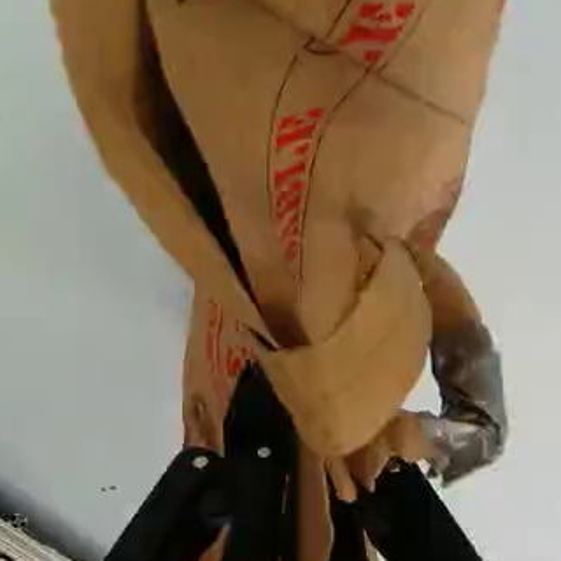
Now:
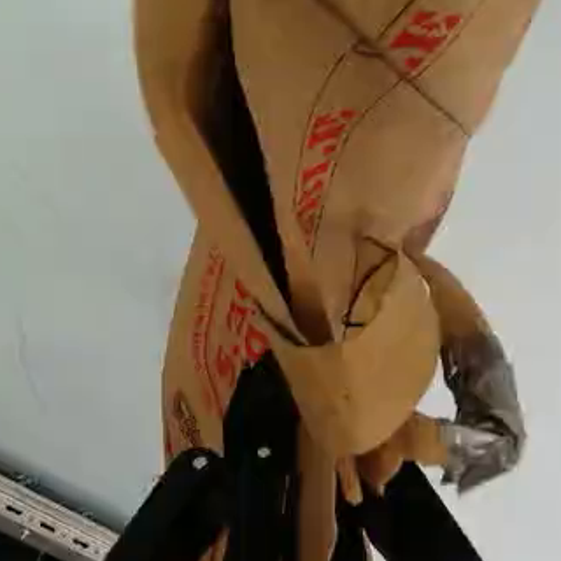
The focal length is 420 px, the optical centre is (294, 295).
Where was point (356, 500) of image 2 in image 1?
on the gripper
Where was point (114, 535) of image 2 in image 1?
[49, 552]
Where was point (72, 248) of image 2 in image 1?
[45, 208]
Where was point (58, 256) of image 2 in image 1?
[26, 216]
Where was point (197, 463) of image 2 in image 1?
on the gripper
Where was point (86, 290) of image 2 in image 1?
[55, 262]
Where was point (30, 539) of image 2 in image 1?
out of view
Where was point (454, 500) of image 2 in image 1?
out of view
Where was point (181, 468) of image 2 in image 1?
on the gripper
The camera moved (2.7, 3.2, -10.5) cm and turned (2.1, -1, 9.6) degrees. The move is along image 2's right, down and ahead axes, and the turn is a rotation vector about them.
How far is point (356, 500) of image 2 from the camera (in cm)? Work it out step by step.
Match in image 1: it moves with the camera, so can't triangulate
Depth ≈ 11.7 cm
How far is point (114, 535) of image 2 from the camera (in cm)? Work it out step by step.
Match in image 1: (49, 552)
Lens distortion: small
With the camera's turn undone = (49, 552) rotated by (-2.1, 1, -9.6) degrees = (101, 609)
Parallax in y = 609 - 535 = 74 px
Pixels from centre = 609 - 295 = 314 px
Depth = (focal length · move down - pixels from centre · move ahead) / parallax = (420 · 3.2 - 314 · (-10.5)) / 74 = (1344 - (-3297)) / 74 = 4641 / 74 = 62.7 cm
